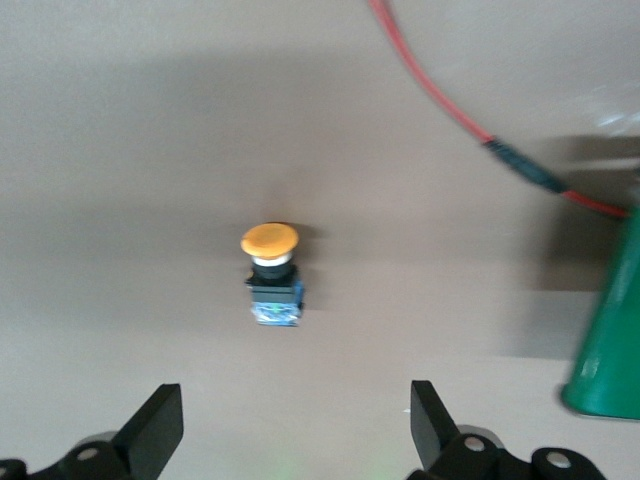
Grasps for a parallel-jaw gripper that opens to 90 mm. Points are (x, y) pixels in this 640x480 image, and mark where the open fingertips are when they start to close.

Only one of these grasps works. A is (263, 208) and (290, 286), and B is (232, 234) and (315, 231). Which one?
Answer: B

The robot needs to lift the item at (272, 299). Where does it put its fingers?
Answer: [[239, 268], [313, 271]]

